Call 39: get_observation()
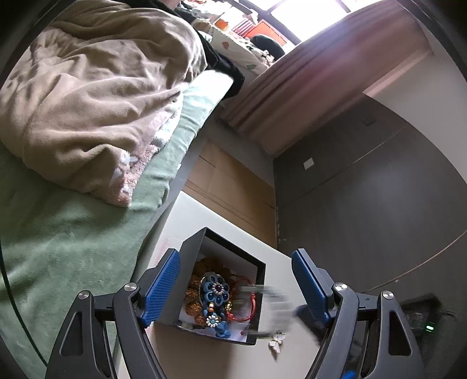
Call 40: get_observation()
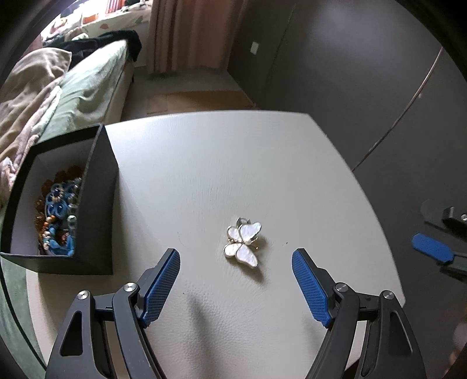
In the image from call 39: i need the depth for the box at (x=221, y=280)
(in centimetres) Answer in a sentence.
I'd estimate 20.9 cm.
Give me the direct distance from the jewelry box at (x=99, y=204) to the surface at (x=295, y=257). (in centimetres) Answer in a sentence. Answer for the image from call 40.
My estimate is 14.4 cm.
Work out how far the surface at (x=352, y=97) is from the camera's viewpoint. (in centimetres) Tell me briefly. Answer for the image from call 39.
106.6 cm from the camera.
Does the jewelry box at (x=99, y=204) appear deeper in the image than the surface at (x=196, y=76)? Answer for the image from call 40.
No
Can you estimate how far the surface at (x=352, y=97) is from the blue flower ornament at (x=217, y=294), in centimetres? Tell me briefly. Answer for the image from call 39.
Approximately 165.5 cm.
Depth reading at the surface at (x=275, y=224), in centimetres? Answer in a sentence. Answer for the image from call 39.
It's 122.6 cm away.
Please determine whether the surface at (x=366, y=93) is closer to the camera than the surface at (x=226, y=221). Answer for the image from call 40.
No
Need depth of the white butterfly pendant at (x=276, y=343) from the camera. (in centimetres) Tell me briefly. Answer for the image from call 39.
Maybe 23.0 cm.
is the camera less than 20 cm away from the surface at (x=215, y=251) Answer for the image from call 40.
Yes
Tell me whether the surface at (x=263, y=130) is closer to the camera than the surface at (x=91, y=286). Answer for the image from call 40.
No
